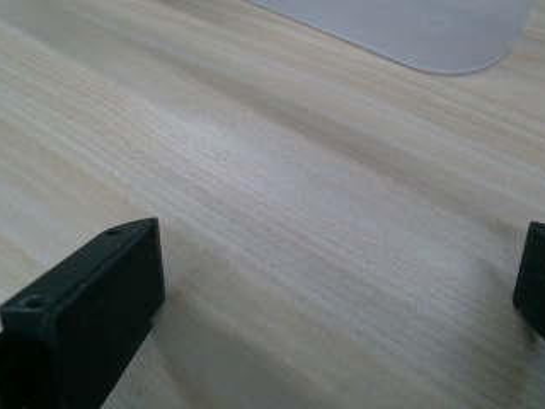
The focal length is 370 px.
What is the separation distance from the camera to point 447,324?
8.9 cm

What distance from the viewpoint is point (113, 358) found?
69 millimetres

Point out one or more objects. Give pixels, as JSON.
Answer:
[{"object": "clear box", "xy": [416, 33]}]

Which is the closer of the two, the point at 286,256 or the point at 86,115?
the point at 286,256

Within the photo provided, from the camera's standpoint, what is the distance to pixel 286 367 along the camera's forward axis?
88mm

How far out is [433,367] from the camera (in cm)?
8.5

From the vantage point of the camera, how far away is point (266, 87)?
13.0 centimetres

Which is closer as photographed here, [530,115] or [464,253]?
[464,253]

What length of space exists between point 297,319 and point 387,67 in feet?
0.311

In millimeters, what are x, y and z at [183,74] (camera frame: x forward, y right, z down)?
(136, -32, -47)

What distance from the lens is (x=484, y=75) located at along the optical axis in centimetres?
12.7

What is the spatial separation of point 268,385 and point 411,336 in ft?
0.120

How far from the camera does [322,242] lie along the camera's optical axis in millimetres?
102

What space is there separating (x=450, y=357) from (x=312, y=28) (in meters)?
0.124

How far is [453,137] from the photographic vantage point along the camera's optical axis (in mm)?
115

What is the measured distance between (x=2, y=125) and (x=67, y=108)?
2.1cm

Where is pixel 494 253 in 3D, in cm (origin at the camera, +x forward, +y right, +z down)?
(9.7, 6.1, 1.3)

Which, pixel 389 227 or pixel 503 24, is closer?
pixel 389 227
